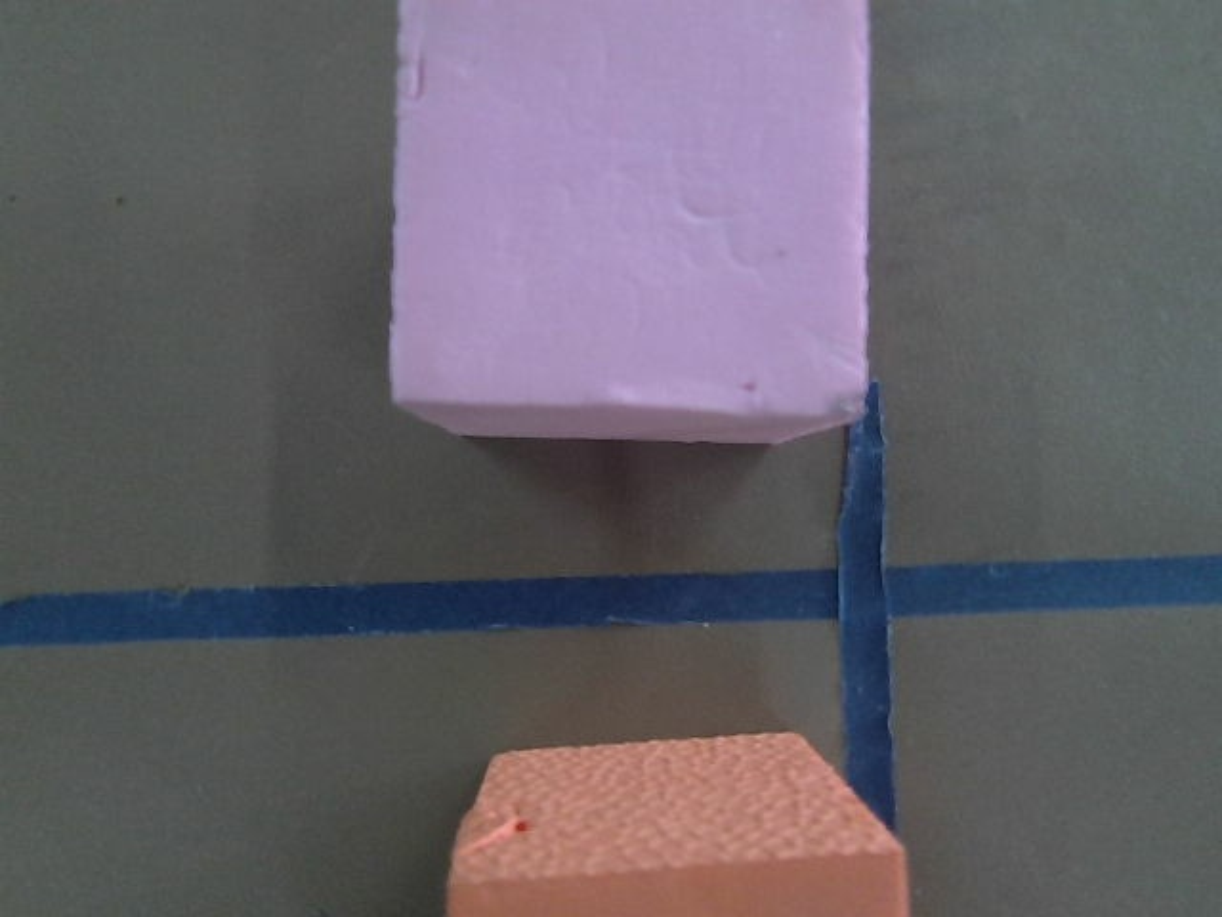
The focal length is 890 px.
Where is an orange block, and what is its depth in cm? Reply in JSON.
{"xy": [739, 826], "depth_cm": 12.5}
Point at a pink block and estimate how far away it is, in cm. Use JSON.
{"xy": [631, 176], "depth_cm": 11.6}
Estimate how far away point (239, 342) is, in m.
0.17
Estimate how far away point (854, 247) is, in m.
0.12
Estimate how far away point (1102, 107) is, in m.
0.18
